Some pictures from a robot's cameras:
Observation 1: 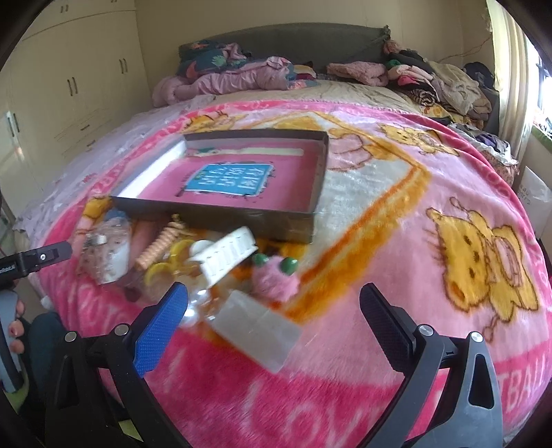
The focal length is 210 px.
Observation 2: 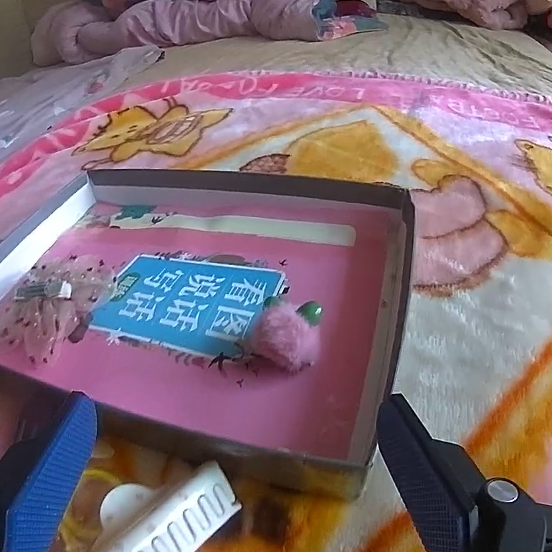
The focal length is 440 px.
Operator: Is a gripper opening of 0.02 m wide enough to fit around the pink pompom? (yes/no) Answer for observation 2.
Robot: no
